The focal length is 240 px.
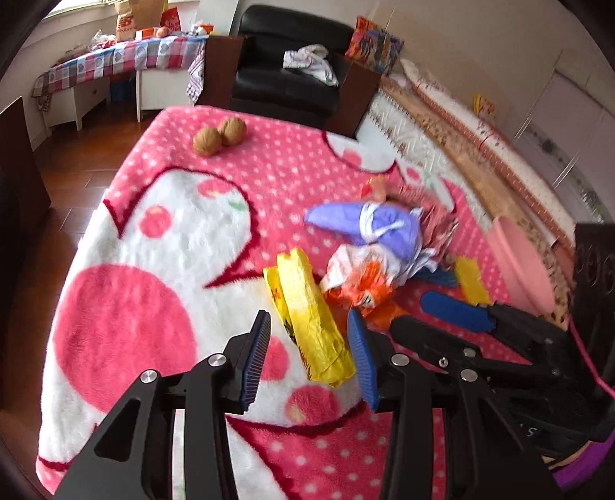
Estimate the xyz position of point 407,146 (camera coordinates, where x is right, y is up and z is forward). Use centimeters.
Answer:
(42.2, 44.0, 88.1)

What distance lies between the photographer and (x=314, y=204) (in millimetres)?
234

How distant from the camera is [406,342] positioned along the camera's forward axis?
4.70 inches

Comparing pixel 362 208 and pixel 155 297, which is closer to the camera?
pixel 155 297

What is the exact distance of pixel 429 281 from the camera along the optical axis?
225mm

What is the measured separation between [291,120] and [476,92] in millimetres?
1870

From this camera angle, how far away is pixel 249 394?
0.070m

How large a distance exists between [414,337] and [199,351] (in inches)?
4.96

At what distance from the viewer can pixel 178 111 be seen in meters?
0.251

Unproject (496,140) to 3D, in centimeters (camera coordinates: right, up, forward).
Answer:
(78.3, 45.7, 67.3)

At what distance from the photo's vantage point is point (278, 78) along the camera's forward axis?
980 millimetres

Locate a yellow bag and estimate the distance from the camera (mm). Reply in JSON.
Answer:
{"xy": [308, 320], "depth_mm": 135}

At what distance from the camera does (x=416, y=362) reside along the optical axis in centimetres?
7.5

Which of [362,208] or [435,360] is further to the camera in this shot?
[362,208]

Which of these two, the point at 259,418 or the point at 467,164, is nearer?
the point at 259,418

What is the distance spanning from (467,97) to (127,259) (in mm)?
2562

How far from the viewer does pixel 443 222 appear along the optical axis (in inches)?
6.72

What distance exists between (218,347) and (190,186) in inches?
5.74
